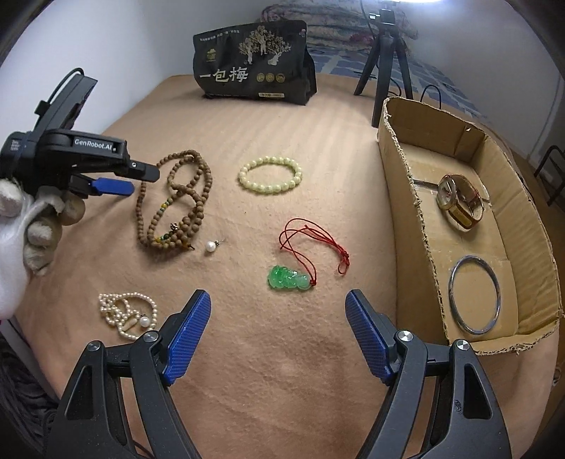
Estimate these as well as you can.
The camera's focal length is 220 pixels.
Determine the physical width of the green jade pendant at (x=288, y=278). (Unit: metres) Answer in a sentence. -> The real-world width of the green jade pendant at (x=288, y=278) is close to 0.016 metres.
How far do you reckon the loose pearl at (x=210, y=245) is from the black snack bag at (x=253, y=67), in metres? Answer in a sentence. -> The real-world distance between the loose pearl at (x=210, y=245) and the black snack bag at (x=253, y=67) is approximately 0.317 metres.
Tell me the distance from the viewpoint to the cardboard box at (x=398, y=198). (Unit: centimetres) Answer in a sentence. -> The cardboard box at (x=398, y=198) is at a depth of 14.8 centimetres.
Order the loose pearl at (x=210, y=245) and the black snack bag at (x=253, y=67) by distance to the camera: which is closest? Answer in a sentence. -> The nearer to the camera, of the loose pearl at (x=210, y=245) and the black snack bag at (x=253, y=67), is the loose pearl.
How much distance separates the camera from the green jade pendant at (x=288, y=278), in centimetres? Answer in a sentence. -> The estimated depth of the green jade pendant at (x=288, y=278) from the camera is 15.2 centimetres.
